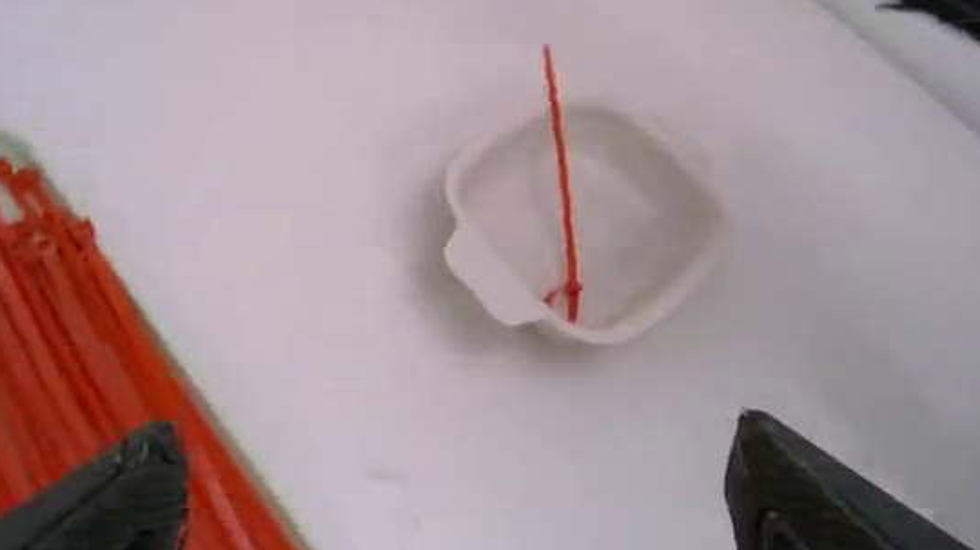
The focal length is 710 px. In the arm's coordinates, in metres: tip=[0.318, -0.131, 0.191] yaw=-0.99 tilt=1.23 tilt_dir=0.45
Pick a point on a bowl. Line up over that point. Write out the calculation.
Bowl: pixel (494, 271)
Where the gripper would land: below the image
Error right in the image ≈ 0.084 m
Error up in the image ≈ 0.178 m
Image right, in the arm's axes = (cos(yaw), sin(yaw)) = (cos(-0.99), sin(-0.99)) = (0.549, -0.836)
Image up, in the arm's axes = (-sin(yaw), cos(yaw)) = (0.836, 0.549)
Move = error right * image right + error up * image up = 0.084 * (0.549, -0.836) + 0.178 * (0.836, 0.549) = (0.195, 0.027) m
Target = tip + move = (0.318, -0.131) + (0.195, 0.027) = (0.513, -0.104) m
Length of the move = sqrt(0.195^2 + 0.027^2) = 0.197 m
Lined up already (within 0.02 m)? 0.197 >= 0.02, so no
